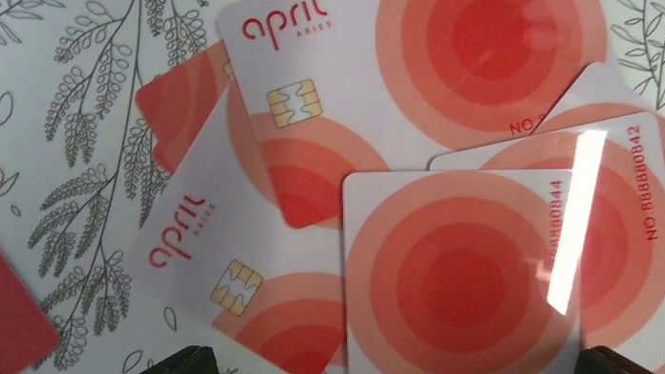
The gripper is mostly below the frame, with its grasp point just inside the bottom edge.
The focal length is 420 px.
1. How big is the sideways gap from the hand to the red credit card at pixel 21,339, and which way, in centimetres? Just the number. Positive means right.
-9.1
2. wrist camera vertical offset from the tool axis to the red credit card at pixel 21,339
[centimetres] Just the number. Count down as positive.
-0.4
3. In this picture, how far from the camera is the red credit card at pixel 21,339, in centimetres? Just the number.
9.8
